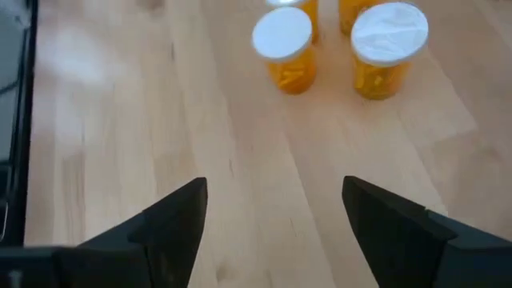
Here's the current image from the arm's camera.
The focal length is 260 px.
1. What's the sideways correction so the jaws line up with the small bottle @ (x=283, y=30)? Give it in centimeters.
1.1 cm right
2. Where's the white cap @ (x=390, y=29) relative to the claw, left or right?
right
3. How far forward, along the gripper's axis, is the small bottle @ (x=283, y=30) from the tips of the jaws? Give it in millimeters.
113 mm
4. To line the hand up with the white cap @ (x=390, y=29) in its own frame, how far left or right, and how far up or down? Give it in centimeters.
7.8 cm right, then 6.7 cm up
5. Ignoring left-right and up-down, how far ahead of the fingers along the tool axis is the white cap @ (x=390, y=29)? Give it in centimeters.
9.0 cm
